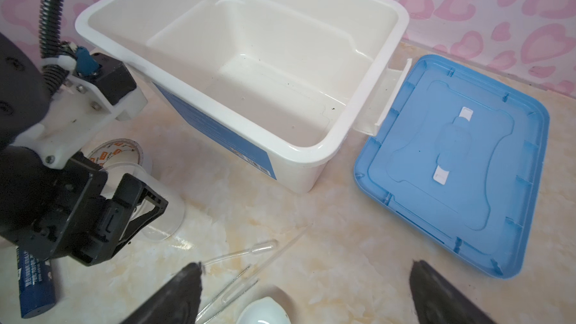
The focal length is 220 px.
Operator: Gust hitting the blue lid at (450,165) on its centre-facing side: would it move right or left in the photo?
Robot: right
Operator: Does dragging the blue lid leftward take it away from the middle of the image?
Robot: no
